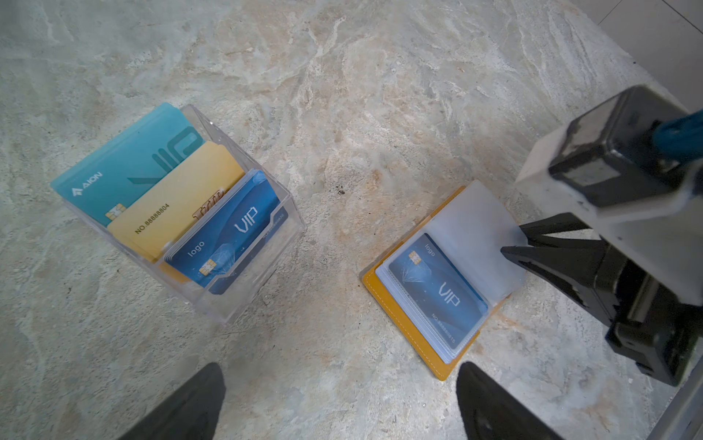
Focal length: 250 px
Please report the distance between the lens and the blue credit card at 438,290. In millimeters, please. -> 228
which one is more distant the point at 490,204 or the card holder at 403,323 -> point at 490,204
Calculate the distance from the blue credit card at 438,290 to the card holder at 403,323. In millimeters, please. -> 45
Is the point at 266,102 more distant from the camera than 650 mm? True or false? -> false
Where along the depth axis is the point at 404,169, counting from the camera? In millimeters, please. -> 281
Pick the nearer of the point at 572,361 and the point at 66,325. -> point at 66,325
What's the z-distance of the point at 416,249 from the camera? In millimeters, please. -> 238
